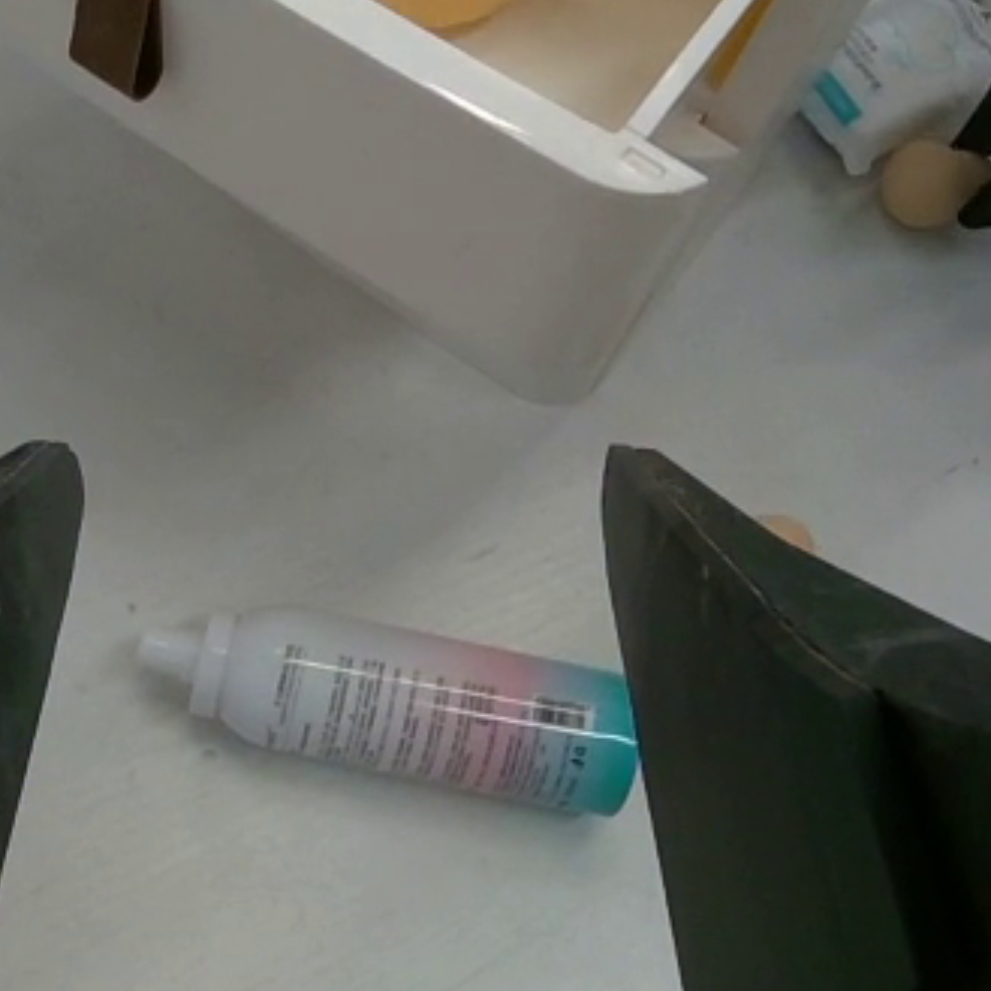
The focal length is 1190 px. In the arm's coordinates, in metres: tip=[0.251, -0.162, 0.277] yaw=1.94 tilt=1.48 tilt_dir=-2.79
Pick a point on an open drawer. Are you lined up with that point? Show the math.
Open drawer: at (344, 161)
Spot straight below the gripper: (224, 865)
Gap right in the picture ≈ 0.008 m
Gap up in the picture ≈ 0.116 m
Picture right, in the arm's axes = (cos(yaw), sin(yaw)) = (cos(1.94), sin(1.94)) = (-0.361, 0.933)
Picture up, in the arm's axes = (-sin(yaw), cos(yaw)) = (-0.933, -0.361)
Move = gap right * picture right + gap up * picture up = 0.008 * (-0.361, 0.933) + 0.116 * (-0.933, -0.361) = (-0.111, -0.034) m
Target = tip + move = (0.251, -0.162) + (-0.111, -0.034) = (0.140, -0.196) m
Length of the move = sqrt((-0.111)^2 + (-0.034)^2) = 0.116 m
Lined up (within 0.02 m)? 0.116 >= 0.02, so no
